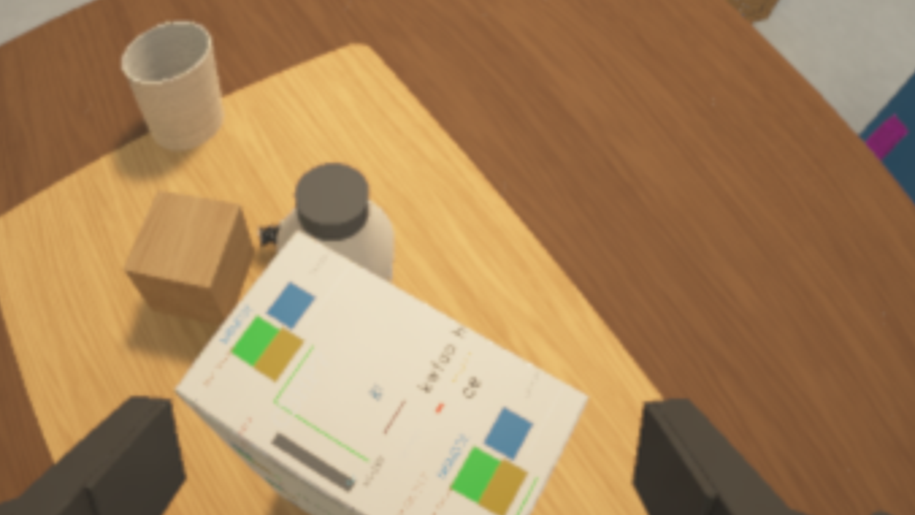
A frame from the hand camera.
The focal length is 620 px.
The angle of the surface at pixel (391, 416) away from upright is 90 deg.
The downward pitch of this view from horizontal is 59 deg.
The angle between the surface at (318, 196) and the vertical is 90 deg.
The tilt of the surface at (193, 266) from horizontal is 1 deg.
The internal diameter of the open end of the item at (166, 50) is 5.5 centimetres.
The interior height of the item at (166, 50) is 6.4 centimetres.
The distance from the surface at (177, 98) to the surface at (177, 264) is 11.8 centimetres.
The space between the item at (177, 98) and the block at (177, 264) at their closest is 6.9 centimetres.
